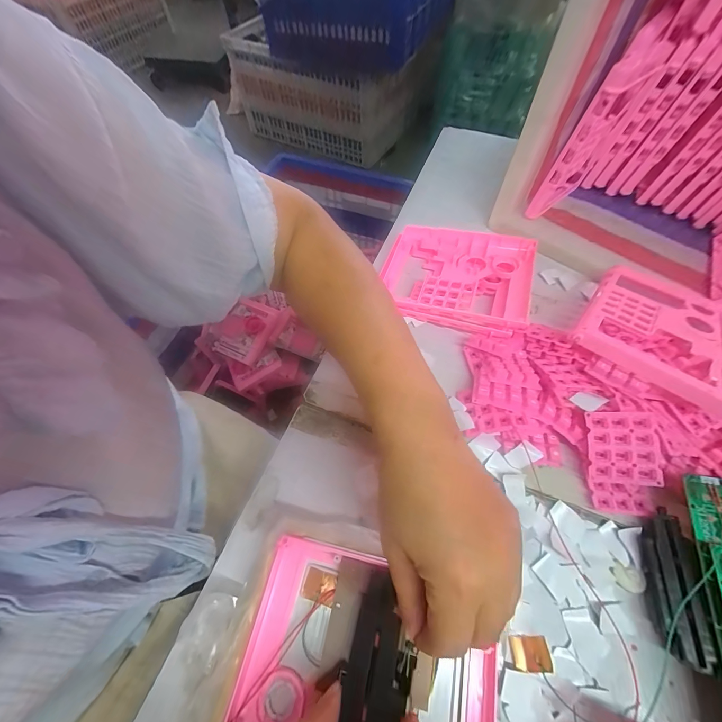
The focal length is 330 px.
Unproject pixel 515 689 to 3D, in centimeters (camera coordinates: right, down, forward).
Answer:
(11.1, 23.6, 23.4)

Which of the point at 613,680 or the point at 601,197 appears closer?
the point at 613,680

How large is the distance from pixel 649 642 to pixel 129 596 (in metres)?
0.371

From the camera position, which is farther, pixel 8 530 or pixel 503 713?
pixel 503 713

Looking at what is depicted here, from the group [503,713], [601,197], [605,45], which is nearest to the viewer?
[503,713]

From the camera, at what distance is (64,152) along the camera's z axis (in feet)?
0.480

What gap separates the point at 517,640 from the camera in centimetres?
25.0

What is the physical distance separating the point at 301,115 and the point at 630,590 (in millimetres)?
2084

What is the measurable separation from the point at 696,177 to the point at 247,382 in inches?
34.71

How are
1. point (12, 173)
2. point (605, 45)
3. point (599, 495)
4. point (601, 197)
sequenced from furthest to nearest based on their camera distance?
point (601, 197) → point (605, 45) → point (599, 495) → point (12, 173)

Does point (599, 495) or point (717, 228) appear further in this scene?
point (717, 228)

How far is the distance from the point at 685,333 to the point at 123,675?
59.4cm

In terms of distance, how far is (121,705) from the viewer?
10.66 inches

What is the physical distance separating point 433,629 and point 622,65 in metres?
0.491

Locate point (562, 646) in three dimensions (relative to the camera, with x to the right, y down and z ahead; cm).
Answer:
(15.3, 21.7, 24.7)

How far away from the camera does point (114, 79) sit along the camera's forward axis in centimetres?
17.7

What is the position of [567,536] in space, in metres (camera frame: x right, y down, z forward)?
(0.177, 0.150, 0.279)

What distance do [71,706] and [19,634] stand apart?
0.516ft

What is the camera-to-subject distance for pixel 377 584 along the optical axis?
23.6 centimetres

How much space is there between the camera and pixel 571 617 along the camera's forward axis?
255mm

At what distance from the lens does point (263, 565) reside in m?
0.247

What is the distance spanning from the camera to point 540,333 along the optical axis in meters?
0.345

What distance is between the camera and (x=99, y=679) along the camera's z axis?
0.260m
